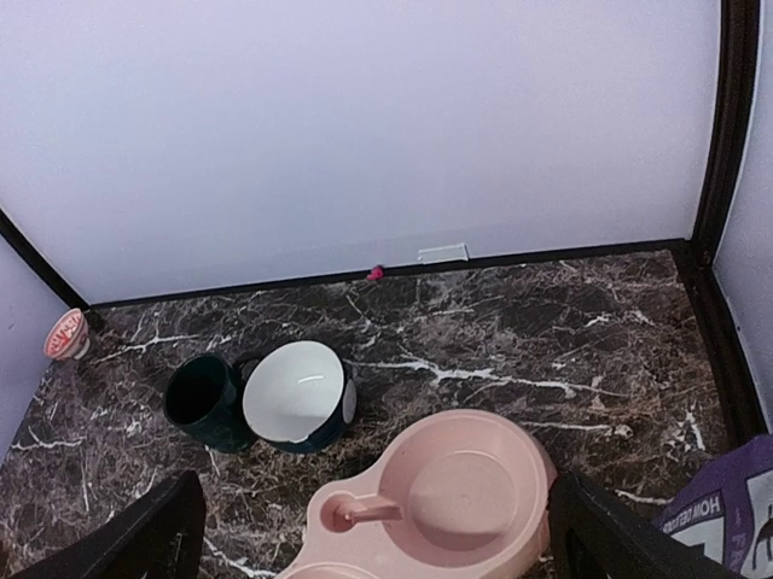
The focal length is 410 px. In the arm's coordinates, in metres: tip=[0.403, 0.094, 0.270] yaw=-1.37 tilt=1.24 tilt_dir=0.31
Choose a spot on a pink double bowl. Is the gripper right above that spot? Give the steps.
Pink double bowl: at (449, 506)
Going straight down, the gripper lands at: (476, 574)
Gap right in the image ≈ -0.017 m
Gap up in the image ≈ 0.062 m
Image right, in the arm's axes = (cos(yaw), sin(yaw)) = (cos(-1.37), sin(-1.37)) = (0.199, -0.980)
Image up, in the arm's axes = (-sin(yaw), cos(yaw)) = (0.980, 0.199)
Move = gap right × image right + gap up × image up = -0.017 × (0.199, -0.980) + 0.062 × (0.980, 0.199) = (0.057, 0.029) m
Target = tip + move = (0.403, 0.094) + (0.057, 0.029) = (0.460, 0.123) m
Distance to move = √(0.057² + 0.029²) = 0.064 m
Lined up (within 0.02 m)? 0.064 ≥ 0.02, so no
